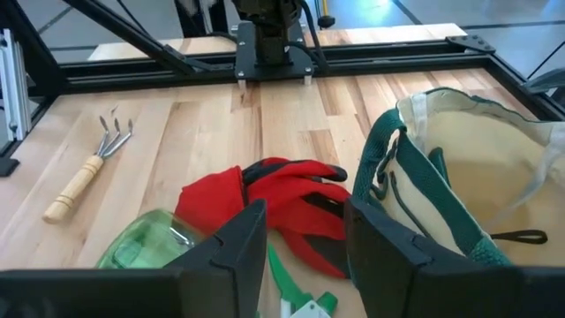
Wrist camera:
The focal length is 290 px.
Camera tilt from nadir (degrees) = 43
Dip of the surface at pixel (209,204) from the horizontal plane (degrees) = 10
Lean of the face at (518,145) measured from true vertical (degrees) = 1
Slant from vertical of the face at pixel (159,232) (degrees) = 68
